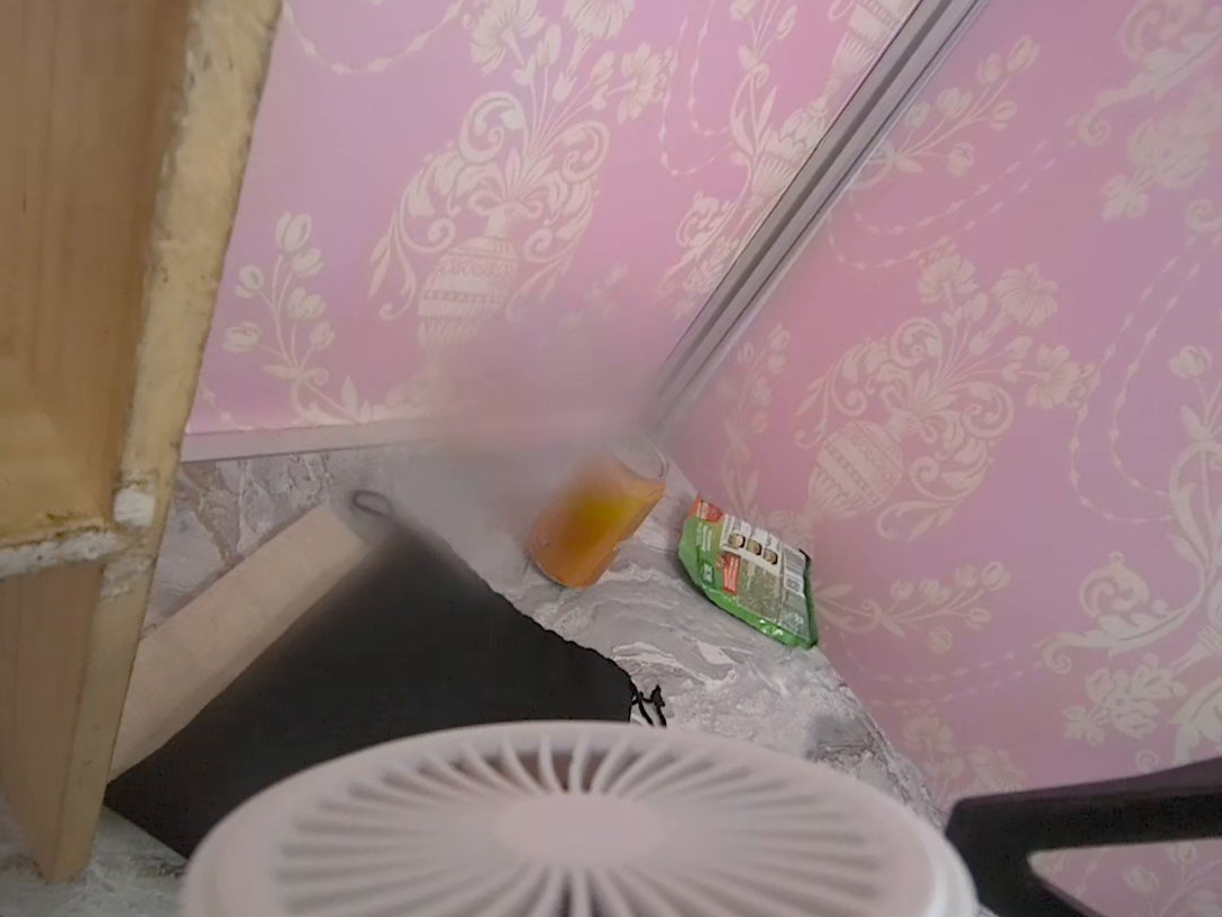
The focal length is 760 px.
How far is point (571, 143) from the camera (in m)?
0.51
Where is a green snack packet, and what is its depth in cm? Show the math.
Location: (754, 577)
Edge pixels: (682, 534), (813, 609)
Span in the image = √((813 − 682)² + (609 − 534)²) = 151 px
True span ≈ 14.0 cm
Distance = focal length × true span / span in the image = 760 × 14.0 / 151 = 70.5 cm
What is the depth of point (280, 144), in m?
0.40
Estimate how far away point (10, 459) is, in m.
0.17
